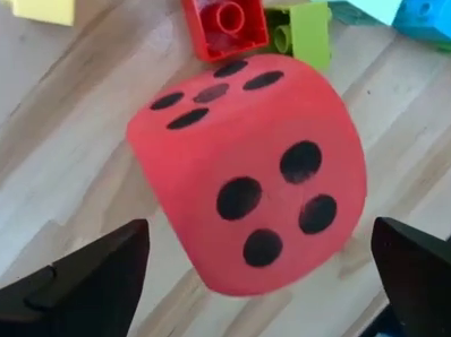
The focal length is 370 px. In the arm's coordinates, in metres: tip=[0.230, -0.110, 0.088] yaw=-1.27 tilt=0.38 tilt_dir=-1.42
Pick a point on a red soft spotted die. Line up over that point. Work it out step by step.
Red soft spotted die: pixel (250, 171)
Spot straight below the gripper: (244, 209)
Gap right in the image ≈ 0.003 m
Gap up in the image ≈ 0.013 m
Image right, in the arm's axes = (cos(yaw), sin(yaw)) = (cos(-1.27), sin(-1.27)) = (0.296, -0.955)
Image up, in the arm's axes = (-sin(yaw), cos(yaw)) = (0.955, 0.296)
Move = gap right × image right + gap up × image up = 0.003 × (0.296, -0.955) + 0.013 × (0.955, 0.296) = (0.013, 0.001) m
New position = tip + move = (0.230, -0.110) + (0.013, 0.001) = (0.243, -0.109) m
Length of the move = √(0.013² + 0.001²) = 0.013 m
Lined up before moving (within 0.02 m)? 0.013 < 0.02, so yes
